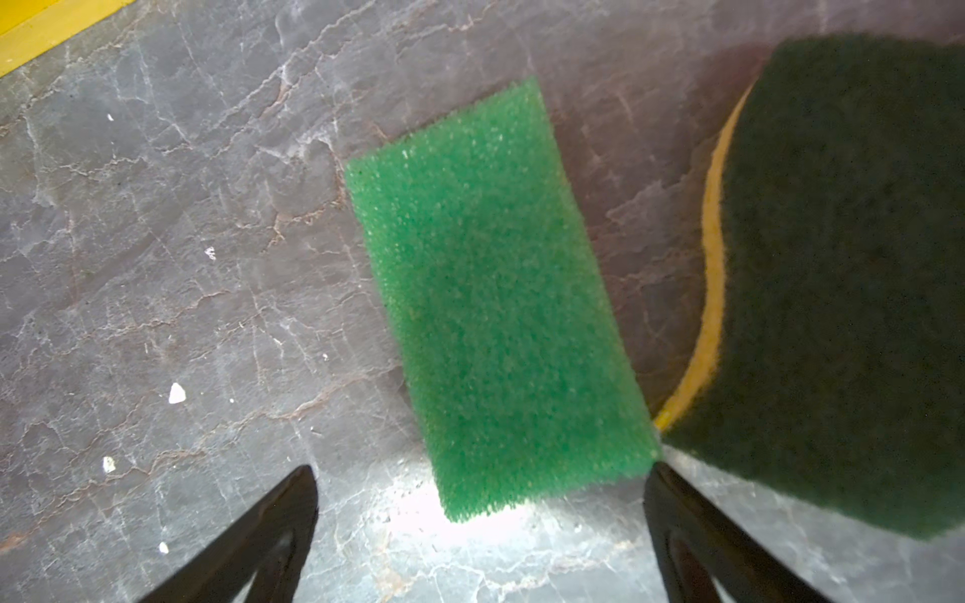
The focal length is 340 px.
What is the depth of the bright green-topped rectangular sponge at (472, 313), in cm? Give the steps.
Actual span ≈ 6.6 cm
Opposite edges: (395, 338), (599, 273)
Span in pixels = sqrt((599 - 395)^2 + (338 - 273)^2) = 214 px
Depth = focal length * actual span / span in pixels = 340 * 6.6 / 214 = 10.5 cm
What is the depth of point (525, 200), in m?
0.10
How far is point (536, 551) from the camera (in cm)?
12.1
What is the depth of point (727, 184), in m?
0.09
